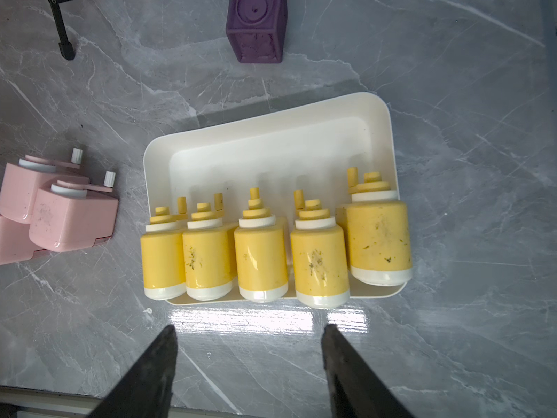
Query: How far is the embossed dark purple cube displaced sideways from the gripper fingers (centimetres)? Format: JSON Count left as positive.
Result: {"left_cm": -0.4}
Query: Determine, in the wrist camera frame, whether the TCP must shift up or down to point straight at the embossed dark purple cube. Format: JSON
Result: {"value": "up"}
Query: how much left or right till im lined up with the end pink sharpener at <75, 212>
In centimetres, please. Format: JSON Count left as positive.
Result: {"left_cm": 20.5}
